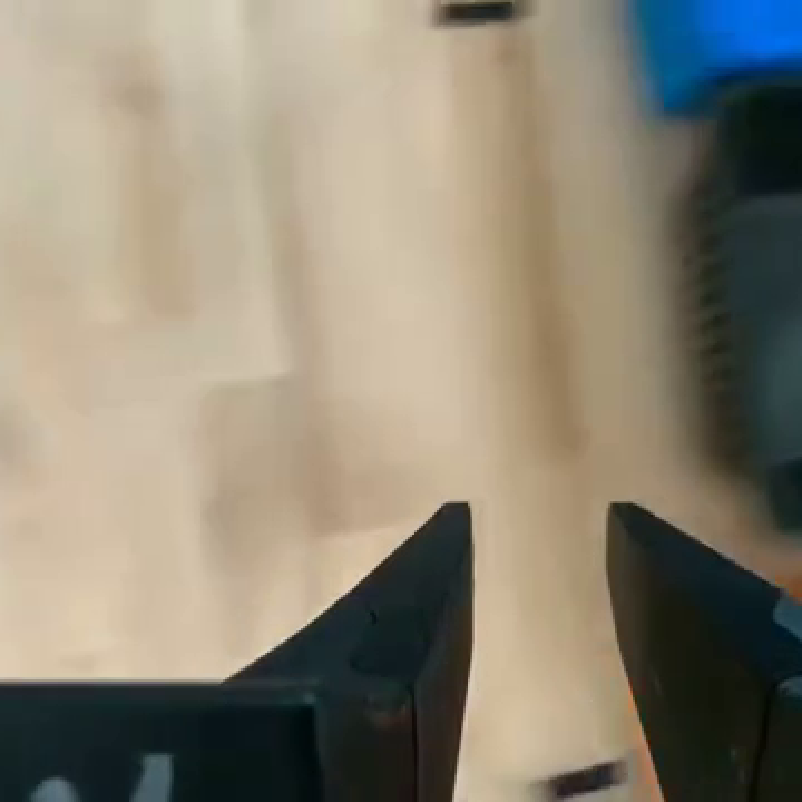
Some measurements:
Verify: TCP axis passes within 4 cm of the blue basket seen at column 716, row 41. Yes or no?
No
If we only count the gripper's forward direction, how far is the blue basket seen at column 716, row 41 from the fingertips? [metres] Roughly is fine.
In the gripper's forward direction, the gap from the tips to the blue basket seen at column 716, row 41 measures 0.10 m.
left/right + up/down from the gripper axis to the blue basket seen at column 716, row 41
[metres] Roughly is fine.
To center the blue basket seen at column 716, row 41 on the tool axis, the gripper moves 0.05 m to the right and 0.08 m up.
